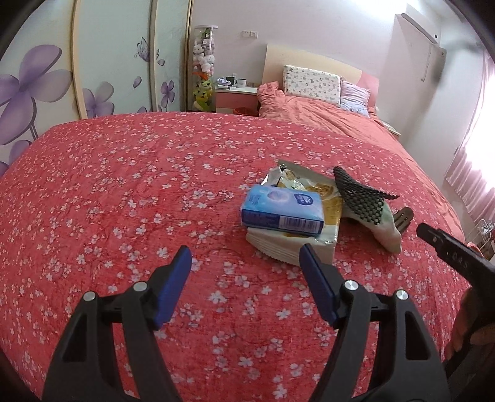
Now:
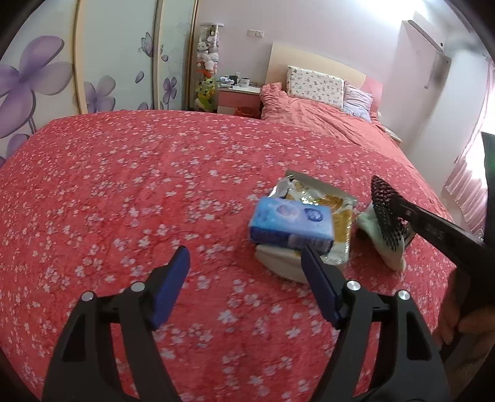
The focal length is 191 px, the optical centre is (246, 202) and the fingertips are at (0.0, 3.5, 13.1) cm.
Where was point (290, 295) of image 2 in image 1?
[280, 277]
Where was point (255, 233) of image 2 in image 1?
[246, 216]
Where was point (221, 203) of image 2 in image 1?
[213, 192]
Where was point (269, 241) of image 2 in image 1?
[259, 223]
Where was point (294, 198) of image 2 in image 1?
[285, 186]
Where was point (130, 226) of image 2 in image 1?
[128, 216]
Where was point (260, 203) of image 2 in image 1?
[251, 190]
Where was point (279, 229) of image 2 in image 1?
[269, 211]
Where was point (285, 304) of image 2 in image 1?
[275, 285]
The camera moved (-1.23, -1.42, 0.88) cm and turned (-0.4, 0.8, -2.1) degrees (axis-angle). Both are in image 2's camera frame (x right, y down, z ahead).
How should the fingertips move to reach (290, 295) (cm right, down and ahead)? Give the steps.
In image 1: (280, 277)
Lens distortion: too large to triangulate
Depth by eye ≈ 13.8 cm
Right of the camera ≈ 3.6 cm
Down from the camera ≈ 7.5 cm
Offset = (right, down, depth) − fingertips = (3.6, 7.5, 13.8) − (0.0, 3.5, 13.1) = (3.6, 4.0, 0.7) cm
Would the fingertips close on that exact spot? no
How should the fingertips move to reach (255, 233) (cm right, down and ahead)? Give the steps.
In image 1: (246, 216)
Lens distortion: small
Corrected for the turn = (246, 216) rotated by (0.4, -0.8, 2.1) degrees = (243, 215)
Shift in y = 215 − 233 = -18 px
Pixels from centre = 215 − 202 = 13 px
Depth = (focal length × move down − pixels from centre × move ahead) ÷ shift = (191 × (-1.42) − 13 × 0.88) ÷ (-18) = (-271.22 − 11.44) ÷ (-18) = -282.66 ÷ (-18) = 15.7 cm
Right of the camera = (x − centre x) × depth ÷ focal length = (255 − 246) × 15.7 ÷ 191 = 0.7 cm
Down from the camera = (y − centre y) × depth ÷ focal length = (233 − 202) × 15.7 ÷ 191 = 2.5 cm
Offset = (right, down, depth) − fingertips = (0.7, 2.5, 15.7) − (0.0, 3.5, 13.1) = (0.7, -1.0, 2.6) cm
Would the fingertips close on that exact spot? no
